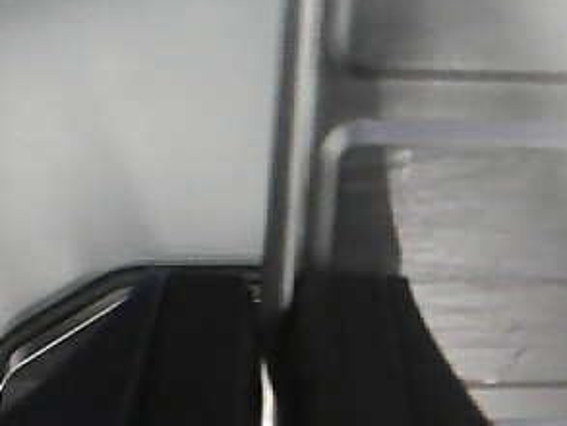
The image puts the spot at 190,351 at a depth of 9.9 cm.
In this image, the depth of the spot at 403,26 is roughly 12.7 cm.
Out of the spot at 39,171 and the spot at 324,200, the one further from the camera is the spot at 39,171.
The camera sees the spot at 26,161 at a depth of 94.2 cm.
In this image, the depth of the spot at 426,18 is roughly 12.7 cm.
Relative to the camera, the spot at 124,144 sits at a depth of 95.7 cm.
